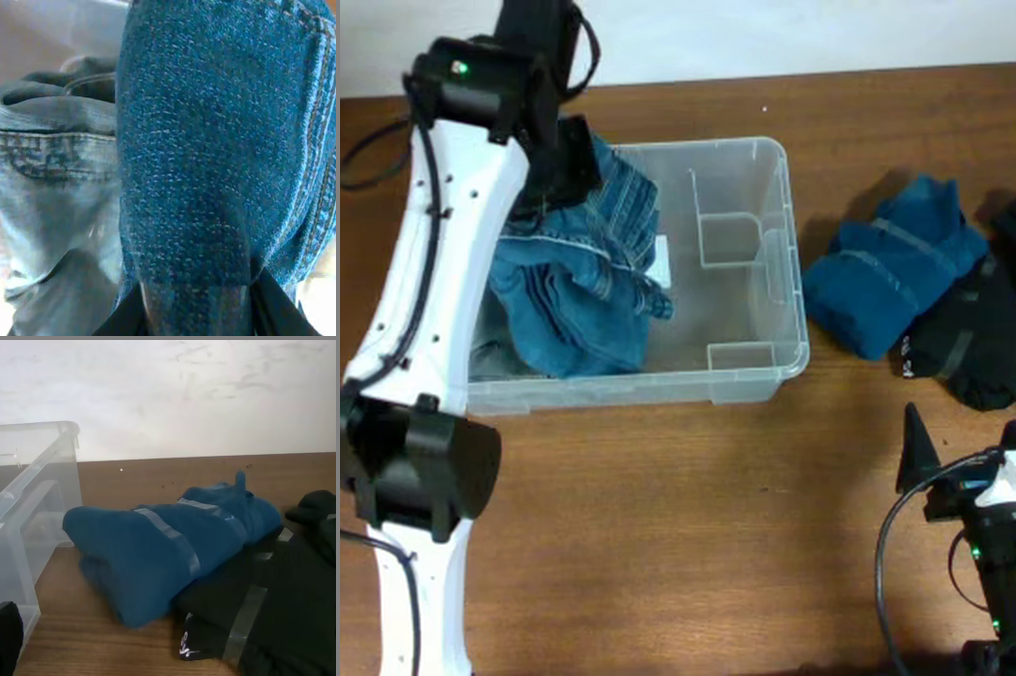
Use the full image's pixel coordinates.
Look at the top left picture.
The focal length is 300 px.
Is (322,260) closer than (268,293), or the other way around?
(268,293)

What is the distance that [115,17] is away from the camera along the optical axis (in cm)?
28.0

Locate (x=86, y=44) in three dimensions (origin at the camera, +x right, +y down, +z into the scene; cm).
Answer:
(-7.2, -11.1, 28.5)

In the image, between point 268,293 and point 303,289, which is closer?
point 268,293

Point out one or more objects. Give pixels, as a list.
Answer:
- dark jeans [228, 160]

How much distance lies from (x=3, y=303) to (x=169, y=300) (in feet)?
1.046

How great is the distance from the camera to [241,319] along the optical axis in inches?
2.71

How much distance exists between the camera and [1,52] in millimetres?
291

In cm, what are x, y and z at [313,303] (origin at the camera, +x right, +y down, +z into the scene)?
(15.5, 14.5, 30.4)

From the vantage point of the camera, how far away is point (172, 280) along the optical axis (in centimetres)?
7.0

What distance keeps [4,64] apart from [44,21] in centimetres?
5.2

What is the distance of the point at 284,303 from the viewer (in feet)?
0.205

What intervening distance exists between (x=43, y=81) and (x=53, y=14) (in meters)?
0.060

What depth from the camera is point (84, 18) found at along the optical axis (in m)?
0.282

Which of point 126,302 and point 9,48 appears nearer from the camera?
point 126,302

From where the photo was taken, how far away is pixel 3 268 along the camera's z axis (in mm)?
318

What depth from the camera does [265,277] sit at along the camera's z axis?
0.076 meters
